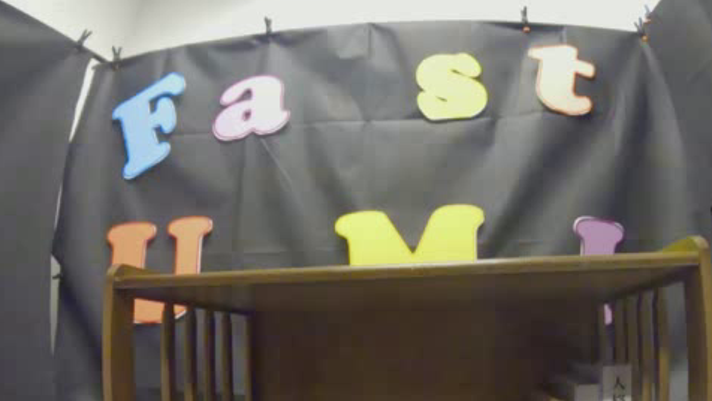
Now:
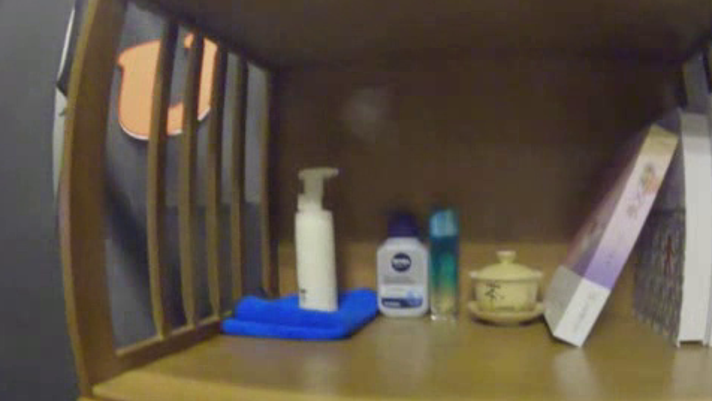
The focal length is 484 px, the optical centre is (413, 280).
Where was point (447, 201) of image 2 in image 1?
out of view
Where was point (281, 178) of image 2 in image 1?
[262, 400]
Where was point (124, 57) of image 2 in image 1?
[114, 229]
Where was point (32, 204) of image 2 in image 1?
[34, 361]
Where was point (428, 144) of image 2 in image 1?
[381, 383]
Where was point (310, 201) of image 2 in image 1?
out of view
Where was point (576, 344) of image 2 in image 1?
out of view
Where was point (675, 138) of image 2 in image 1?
out of view
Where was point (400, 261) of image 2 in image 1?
out of view
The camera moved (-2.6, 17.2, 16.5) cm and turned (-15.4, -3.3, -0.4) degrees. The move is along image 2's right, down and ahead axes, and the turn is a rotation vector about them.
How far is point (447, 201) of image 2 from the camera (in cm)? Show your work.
Same point in image 1: out of view, so can't triangulate
Estimated depth ~ 57.6 cm
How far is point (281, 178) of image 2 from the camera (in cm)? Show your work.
Same point in image 1: (262, 400)
Lens distortion: too large to triangulate
Estimated depth ~ 60.7 cm
